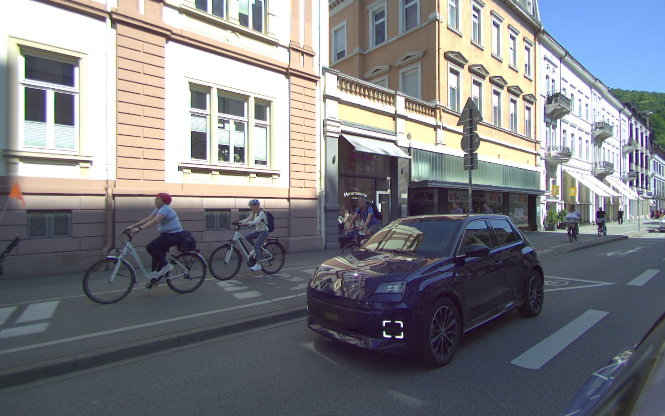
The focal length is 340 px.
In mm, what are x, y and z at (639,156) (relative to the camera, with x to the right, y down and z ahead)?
(46742, -6900, 51544)

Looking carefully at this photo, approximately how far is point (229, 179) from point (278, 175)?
171cm

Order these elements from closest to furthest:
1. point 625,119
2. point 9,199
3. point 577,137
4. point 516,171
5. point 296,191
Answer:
1. point 9,199
2. point 296,191
3. point 516,171
4. point 577,137
5. point 625,119

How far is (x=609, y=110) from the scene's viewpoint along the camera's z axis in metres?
40.2

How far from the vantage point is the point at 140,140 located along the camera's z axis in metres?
8.58

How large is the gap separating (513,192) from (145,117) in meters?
21.7

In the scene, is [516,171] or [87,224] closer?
[87,224]

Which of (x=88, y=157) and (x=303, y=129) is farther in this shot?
(x=303, y=129)

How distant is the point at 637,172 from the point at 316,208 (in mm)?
52506

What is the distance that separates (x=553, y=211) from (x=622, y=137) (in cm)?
2895

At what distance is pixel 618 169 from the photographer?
42.8 metres

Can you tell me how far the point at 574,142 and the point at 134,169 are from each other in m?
35.9

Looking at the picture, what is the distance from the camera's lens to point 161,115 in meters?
8.92

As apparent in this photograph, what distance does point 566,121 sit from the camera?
29.8 meters

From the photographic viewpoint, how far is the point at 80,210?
7.87 m

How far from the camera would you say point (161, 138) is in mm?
8912

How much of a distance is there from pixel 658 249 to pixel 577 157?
21.1m

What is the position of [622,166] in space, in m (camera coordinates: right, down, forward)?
(38.02, -4.60, 44.32)

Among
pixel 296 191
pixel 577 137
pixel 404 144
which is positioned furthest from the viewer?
pixel 577 137

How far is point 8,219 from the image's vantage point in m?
7.06

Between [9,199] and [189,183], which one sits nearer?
[9,199]

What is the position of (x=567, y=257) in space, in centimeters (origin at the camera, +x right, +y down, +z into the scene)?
(810, 175, 1165)

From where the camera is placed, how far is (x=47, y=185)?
7468 mm
